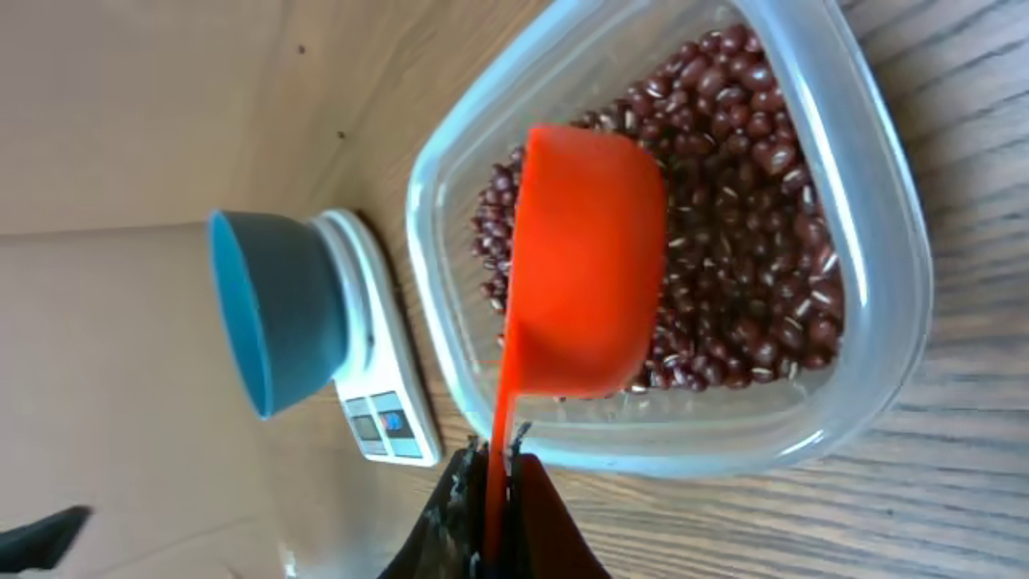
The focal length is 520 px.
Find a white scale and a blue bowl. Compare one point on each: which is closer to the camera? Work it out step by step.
White scale: pixel (380, 391), depth ≈ 41.4 cm
Blue bowl: pixel (280, 295), depth ≈ 34.8 cm
Compare the depths: 34.8 < 41.4
Closer: blue bowl
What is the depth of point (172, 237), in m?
1.063
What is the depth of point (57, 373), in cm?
93.3
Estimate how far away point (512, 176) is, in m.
0.186
